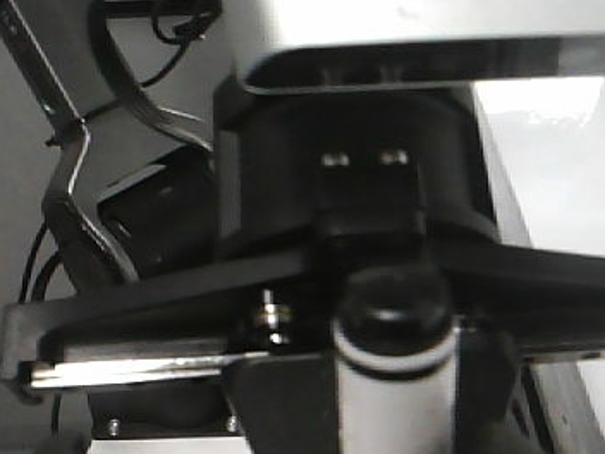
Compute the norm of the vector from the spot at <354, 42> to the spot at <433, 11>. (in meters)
0.013 meters

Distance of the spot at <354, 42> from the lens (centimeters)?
13.3 centimeters

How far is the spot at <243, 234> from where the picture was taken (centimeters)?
17.8 centimeters

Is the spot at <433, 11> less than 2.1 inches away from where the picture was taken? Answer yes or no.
No

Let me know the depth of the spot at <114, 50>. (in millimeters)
306 millimeters

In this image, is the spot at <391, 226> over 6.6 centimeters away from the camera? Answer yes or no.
Yes

